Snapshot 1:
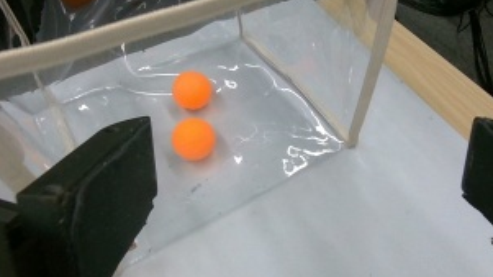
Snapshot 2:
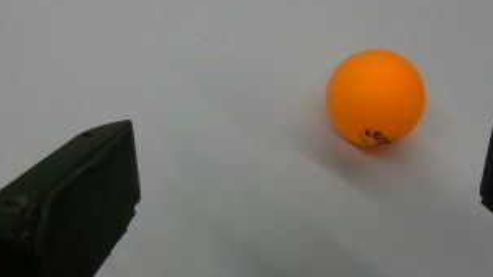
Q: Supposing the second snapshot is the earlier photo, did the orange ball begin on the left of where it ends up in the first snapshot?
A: no
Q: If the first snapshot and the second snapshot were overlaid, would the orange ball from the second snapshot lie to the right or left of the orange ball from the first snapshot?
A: right
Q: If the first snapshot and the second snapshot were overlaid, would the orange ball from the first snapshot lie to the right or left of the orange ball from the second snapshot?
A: left
